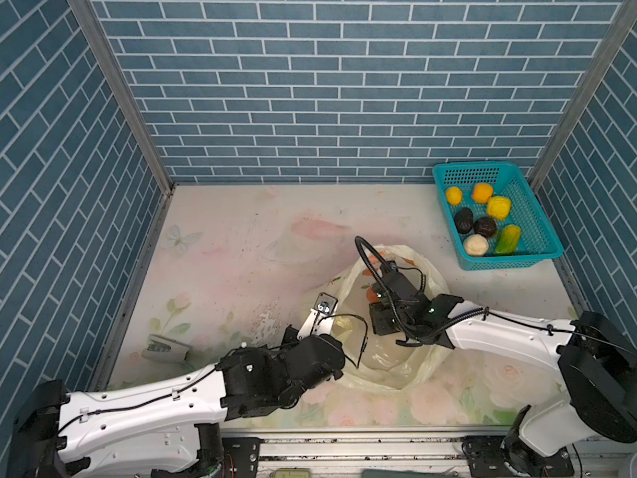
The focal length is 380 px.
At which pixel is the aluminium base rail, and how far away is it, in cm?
(334, 459), 76.8 cm
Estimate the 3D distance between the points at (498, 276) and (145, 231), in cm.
102.8
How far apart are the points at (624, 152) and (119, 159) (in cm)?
125.0
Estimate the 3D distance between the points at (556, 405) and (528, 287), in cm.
50.6
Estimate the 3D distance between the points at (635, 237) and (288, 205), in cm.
88.2
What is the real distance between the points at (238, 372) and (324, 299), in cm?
17.9
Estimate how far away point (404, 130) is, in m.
1.121
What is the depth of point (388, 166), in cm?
123.4
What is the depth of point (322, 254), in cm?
108.0
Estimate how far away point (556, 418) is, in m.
0.556
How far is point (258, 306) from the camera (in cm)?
97.0
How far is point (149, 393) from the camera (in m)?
0.469
